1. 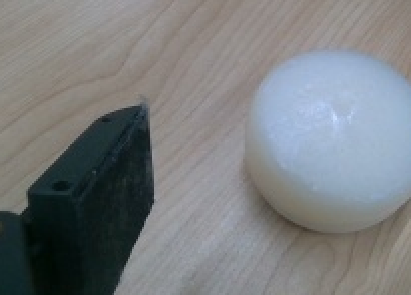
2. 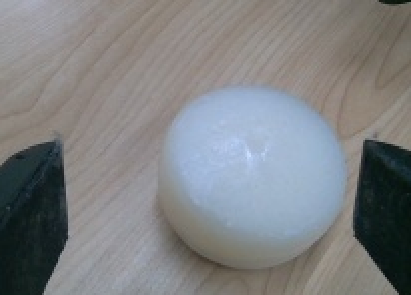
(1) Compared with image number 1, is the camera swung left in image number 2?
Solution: No.
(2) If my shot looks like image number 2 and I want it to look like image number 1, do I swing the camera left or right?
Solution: Left.
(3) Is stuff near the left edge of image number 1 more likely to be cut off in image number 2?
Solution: Yes.
